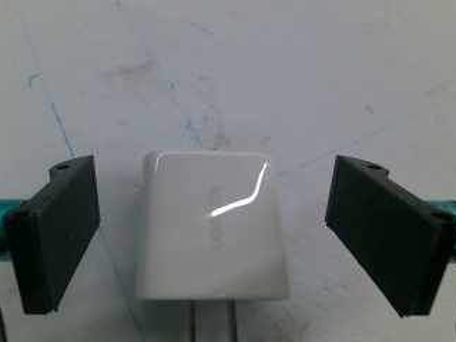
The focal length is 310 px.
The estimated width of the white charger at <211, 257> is 44 mm.
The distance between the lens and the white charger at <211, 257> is 90 mm.
